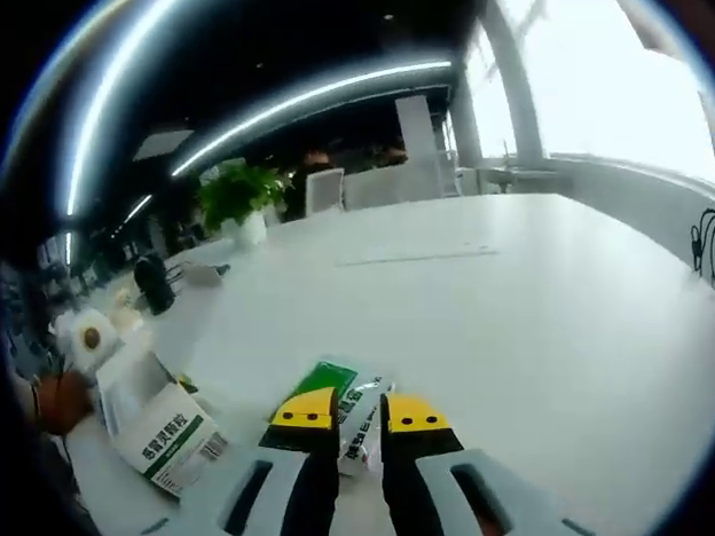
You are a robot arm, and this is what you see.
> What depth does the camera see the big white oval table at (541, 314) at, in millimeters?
193 millimeters
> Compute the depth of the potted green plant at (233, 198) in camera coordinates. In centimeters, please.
70.6 centimeters
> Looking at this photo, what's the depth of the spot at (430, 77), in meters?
3.046 meters
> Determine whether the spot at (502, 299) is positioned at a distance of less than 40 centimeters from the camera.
yes
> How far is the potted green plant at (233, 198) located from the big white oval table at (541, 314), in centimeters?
83.8 centimeters
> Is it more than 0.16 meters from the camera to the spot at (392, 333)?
yes
